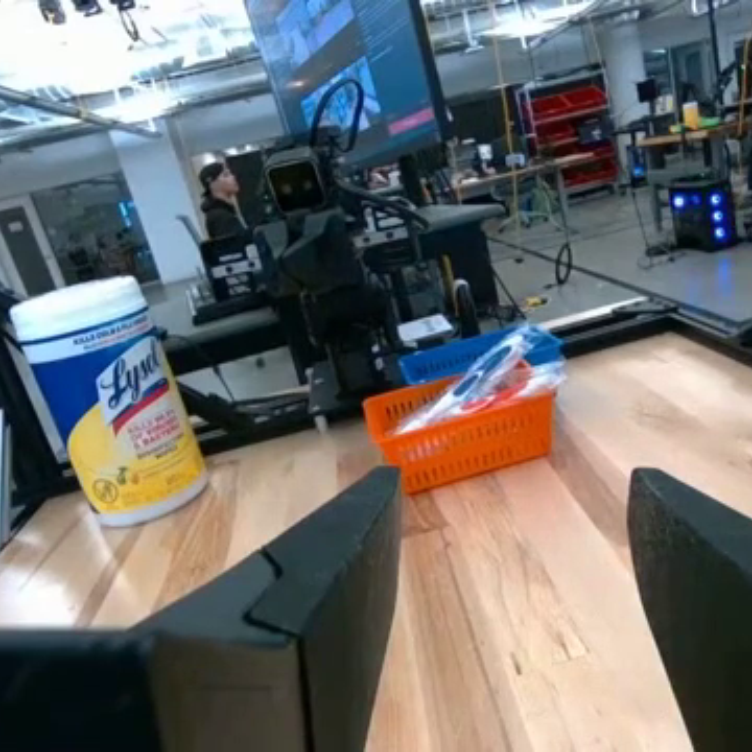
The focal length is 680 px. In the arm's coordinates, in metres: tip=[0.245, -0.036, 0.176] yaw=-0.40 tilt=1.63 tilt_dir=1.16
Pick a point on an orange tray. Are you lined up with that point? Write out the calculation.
Orange tray: at (500, 437)
Spot straight below the gripper: below the picture
Error right in the picture ≈ -0.006 m
Error up in the picture ≈ 0.393 m
Picture right, in the arm's axes = (cos(yaw), sin(yaw)) = (cos(-0.40), sin(-0.40)) = (0.921, -0.389)
Picture up, in the arm's axes = (-sin(yaw), cos(yaw)) = (0.389, 0.921)
Move = error right · picture right + error up · picture up = -0.006 · (0.921, -0.389) + 0.393 · (0.389, 0.921) = (0.147, 0.364) m
New position = tip + move = (0.245, -0.036) + (0.147, 0.364) = (0.392, 0.328) m
Distance to move = √(0.147² + 0.364²) = 0.393 m
Lined up (within 0.02 m)? 0.393 ≥ 0.02, so no
